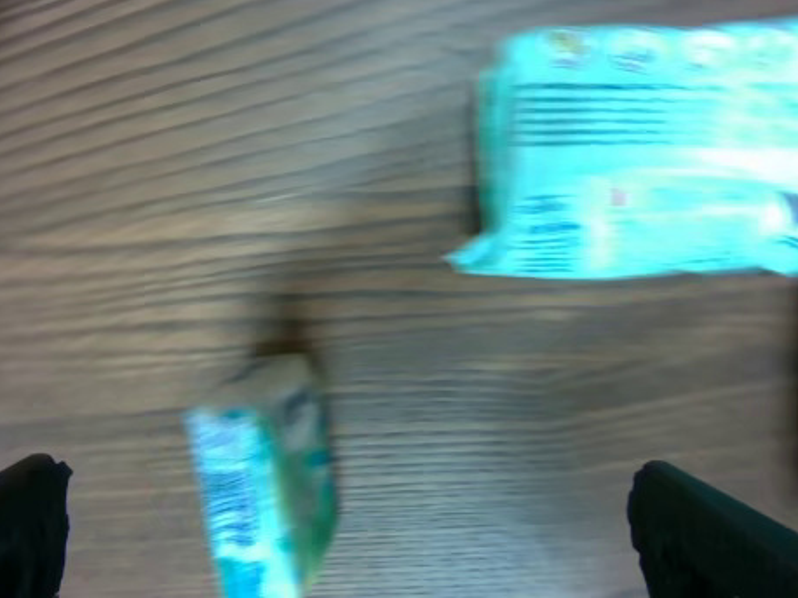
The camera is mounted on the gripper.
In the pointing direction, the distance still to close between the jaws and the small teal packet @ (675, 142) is 3.8 in.
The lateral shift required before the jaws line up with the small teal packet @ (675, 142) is 3.6 in to the right.
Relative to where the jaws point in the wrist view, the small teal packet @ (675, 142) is 1.6 in up.
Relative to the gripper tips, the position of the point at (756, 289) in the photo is higher.
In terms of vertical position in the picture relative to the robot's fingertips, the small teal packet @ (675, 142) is further up.
